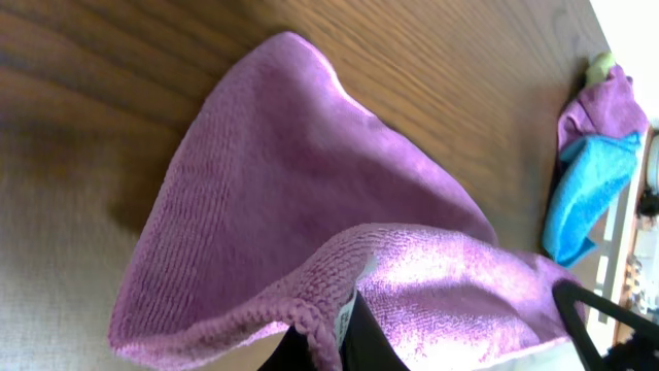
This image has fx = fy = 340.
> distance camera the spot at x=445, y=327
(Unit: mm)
168
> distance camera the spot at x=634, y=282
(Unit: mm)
1040
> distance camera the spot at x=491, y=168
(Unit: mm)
346
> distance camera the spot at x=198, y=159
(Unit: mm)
142
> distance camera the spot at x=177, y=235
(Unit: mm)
135
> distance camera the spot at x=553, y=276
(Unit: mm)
259
